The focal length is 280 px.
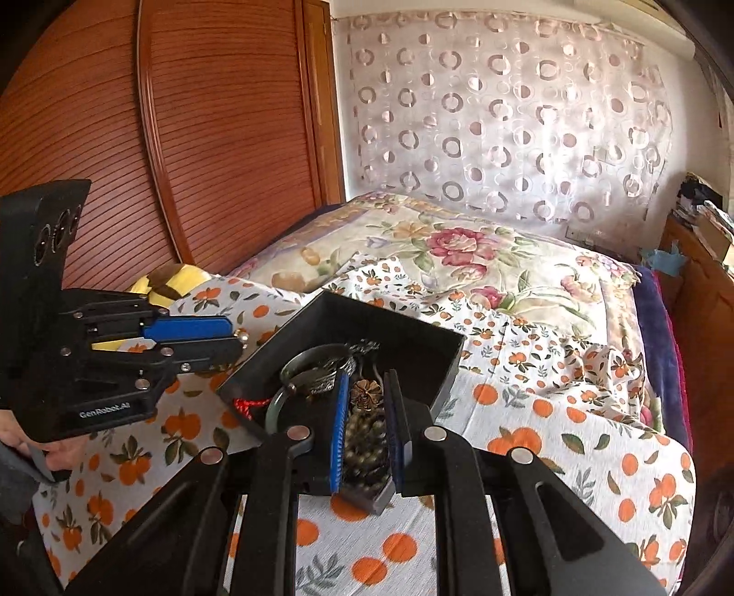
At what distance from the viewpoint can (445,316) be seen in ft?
2.237

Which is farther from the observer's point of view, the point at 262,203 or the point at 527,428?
the point at 262,203

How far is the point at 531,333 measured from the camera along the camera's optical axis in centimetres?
60.9

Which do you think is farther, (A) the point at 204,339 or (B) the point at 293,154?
(B) the point at 293,154

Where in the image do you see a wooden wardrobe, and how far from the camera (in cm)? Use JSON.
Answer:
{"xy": [184, 137], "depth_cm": 61.3}

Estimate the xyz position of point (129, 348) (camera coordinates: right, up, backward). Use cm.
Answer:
(-32.3, -5.4, -28.4)

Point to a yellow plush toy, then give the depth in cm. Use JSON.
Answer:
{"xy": [180, 279], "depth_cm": 52.2}

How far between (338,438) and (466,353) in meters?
0.557

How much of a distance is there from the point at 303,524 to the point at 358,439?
7.3 cm

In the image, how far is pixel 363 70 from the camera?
1.520 meters

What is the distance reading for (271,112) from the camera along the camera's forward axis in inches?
33.61

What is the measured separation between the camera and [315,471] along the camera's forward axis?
0.221 feet

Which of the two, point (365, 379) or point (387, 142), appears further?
point (387, 142)

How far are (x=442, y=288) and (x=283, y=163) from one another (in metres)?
0.803

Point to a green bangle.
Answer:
[275, 408]

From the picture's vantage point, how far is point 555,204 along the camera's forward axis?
145.3 centimetres

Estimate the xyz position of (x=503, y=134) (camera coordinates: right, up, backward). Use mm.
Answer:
(873, 1104, -1376)

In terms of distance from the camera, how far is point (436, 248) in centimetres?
97.2

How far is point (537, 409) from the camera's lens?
0.620 ft

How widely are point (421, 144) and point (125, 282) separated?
189.7 centimetres
